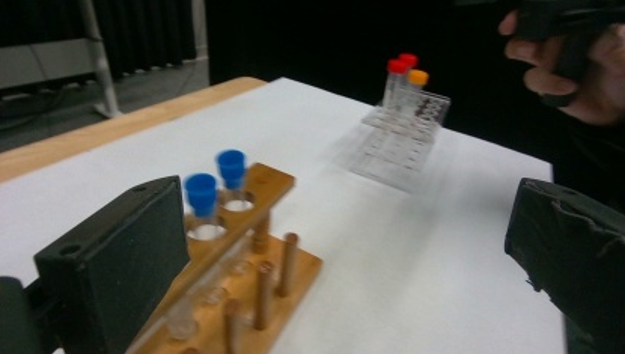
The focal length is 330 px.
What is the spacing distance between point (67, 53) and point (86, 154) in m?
1.489

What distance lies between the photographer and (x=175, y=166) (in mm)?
382

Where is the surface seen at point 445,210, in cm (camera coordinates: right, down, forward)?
(15.1, 3.8, 37.2)

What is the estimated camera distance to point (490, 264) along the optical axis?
0.309 meters

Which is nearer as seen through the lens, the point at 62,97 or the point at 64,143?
the point at 64,143

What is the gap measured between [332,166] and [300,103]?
7.99 inches

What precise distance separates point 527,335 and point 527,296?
0.140 ft

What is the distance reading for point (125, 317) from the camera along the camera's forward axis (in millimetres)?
63

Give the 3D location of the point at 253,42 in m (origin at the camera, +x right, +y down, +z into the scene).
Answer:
(-0.267, -0.609, 1.485)

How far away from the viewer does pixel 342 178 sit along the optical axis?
0.400m

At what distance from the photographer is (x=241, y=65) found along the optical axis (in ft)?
5.039

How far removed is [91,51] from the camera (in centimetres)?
151.7

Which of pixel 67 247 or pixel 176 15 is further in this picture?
pixel 176 15

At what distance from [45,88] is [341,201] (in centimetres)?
218.0

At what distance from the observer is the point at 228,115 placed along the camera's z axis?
506 millimetres

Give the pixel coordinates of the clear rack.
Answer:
[399, 137]

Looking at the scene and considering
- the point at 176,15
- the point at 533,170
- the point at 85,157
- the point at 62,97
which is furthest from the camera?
the point at 176,15

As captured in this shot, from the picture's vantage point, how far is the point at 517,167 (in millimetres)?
472
